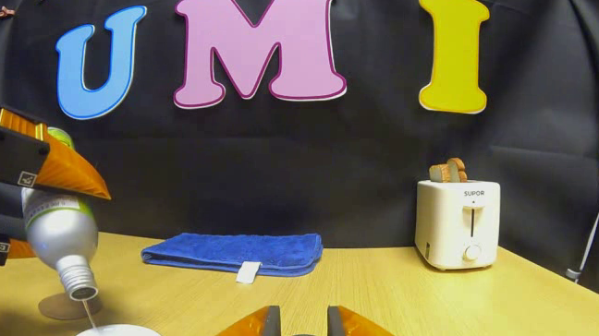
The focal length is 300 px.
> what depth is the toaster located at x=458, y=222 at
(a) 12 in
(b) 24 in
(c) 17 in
(c) 17 in
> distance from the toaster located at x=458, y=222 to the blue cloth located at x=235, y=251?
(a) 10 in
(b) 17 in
(b) 17 in
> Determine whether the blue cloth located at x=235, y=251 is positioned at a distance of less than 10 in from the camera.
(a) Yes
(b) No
(b) No
